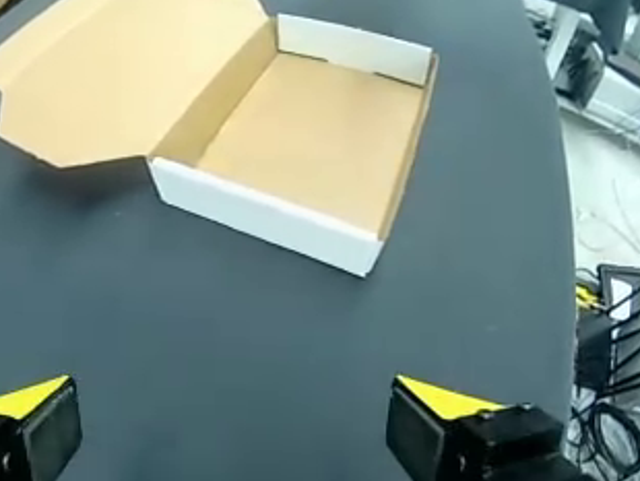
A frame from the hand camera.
Of the box @ 304,139 and the spot at pixel 242,409, the more distant from the viewpoint is the box @ 304,139.
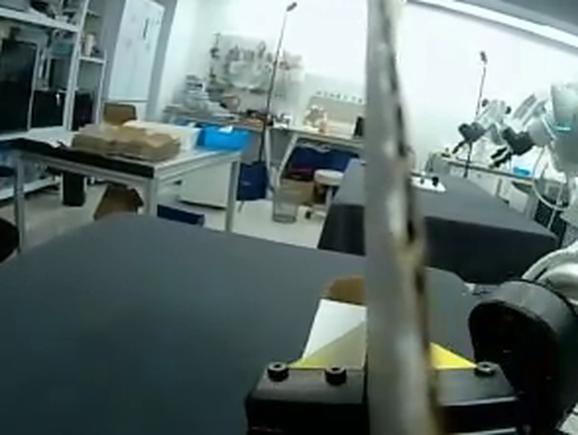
Of the spot at pixel 50,339 and the spot at pixel 258,38, the more distant from the viewpoint is the spot at pixel 258,38.
